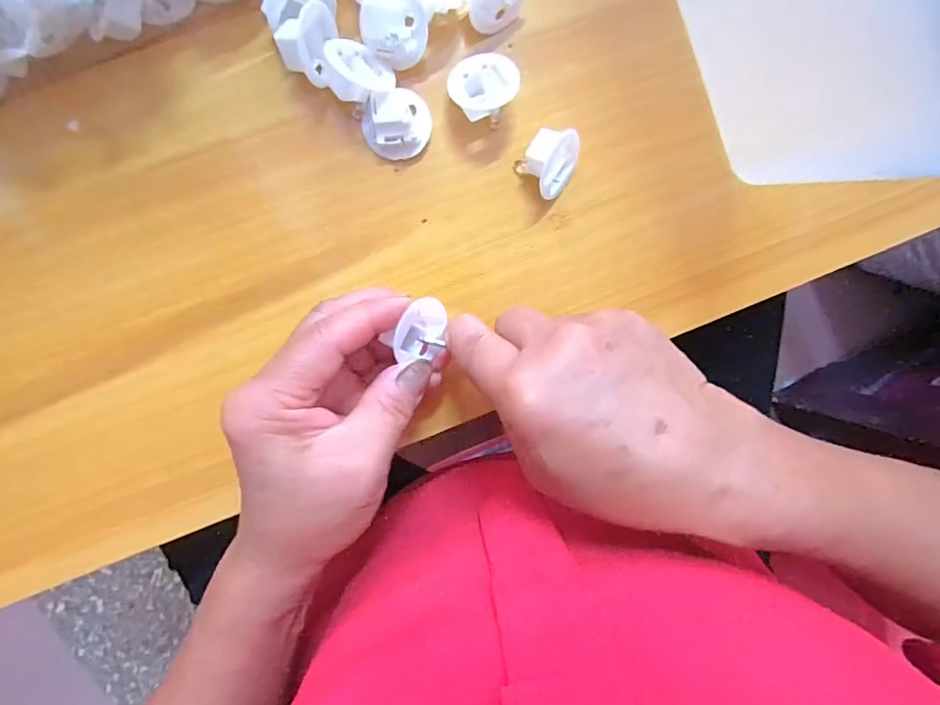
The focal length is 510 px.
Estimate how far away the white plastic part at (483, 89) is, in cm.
24.5
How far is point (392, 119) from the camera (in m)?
0.23
